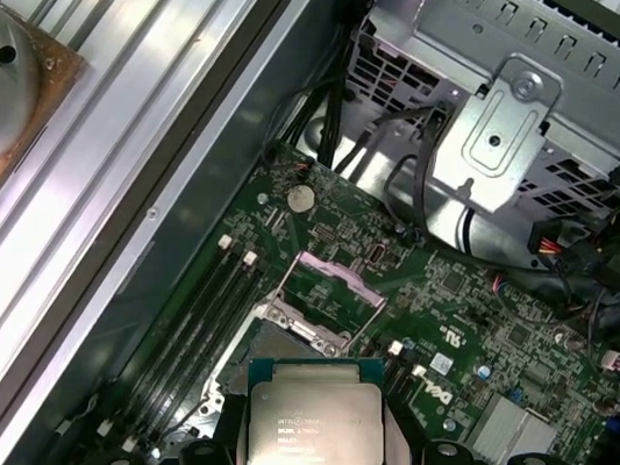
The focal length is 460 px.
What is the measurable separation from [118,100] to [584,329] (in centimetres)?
38.5

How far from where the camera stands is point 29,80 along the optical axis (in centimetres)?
32.8

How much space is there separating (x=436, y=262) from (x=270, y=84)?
177 millimetres

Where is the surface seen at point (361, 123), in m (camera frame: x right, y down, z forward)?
(0.039, -0.084, 0.355)

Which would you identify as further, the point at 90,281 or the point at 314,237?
the point at 314,237

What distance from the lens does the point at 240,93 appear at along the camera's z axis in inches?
7.27

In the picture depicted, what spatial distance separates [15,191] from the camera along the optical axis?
34.5 centimetres

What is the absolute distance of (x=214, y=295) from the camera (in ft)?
1.059

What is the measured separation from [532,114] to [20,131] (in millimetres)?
350

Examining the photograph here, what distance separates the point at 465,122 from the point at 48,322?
225mm

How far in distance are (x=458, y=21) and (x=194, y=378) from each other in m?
0.282

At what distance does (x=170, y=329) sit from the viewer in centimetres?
32.1

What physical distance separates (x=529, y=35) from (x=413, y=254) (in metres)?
0.154

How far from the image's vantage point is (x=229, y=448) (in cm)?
11.5

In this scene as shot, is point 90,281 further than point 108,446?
No

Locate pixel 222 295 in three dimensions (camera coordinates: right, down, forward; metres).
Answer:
(-0.061, 0.044, 0.321)

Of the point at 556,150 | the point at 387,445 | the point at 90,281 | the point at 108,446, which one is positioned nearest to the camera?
the point at 387,445

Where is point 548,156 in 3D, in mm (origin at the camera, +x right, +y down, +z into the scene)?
(140, -45, 273)

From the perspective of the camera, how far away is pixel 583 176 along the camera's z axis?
0.896 feet

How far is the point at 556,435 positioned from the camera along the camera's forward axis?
324 mm

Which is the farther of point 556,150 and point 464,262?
point 464,262

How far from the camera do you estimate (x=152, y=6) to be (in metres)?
0.362

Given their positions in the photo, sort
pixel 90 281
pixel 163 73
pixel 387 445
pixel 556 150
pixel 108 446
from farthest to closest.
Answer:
pixel 163 73 > pixel 108 446 > pixel 556 150 > pixel 90 281 > pixel 387 445
